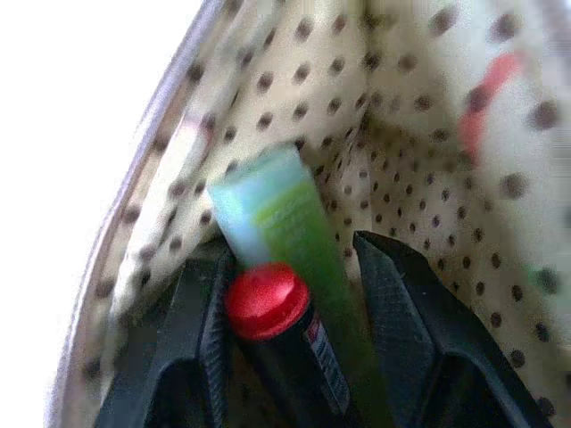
[request] What is the true 3D distance from pixel <288, 238> to pixel <277, 291>?
[reply] 0.7 inches
[request] Guess how far the markers at <285, 276> is from the lens.
1) 5.8 inches
2) 11.0 inches
3) 3.0 inches
[reply] 3)
[request] Distance from camera to pixel <264, 228>: does it exceed 4 inches?
1) Yes
2) No
[reply] 2)
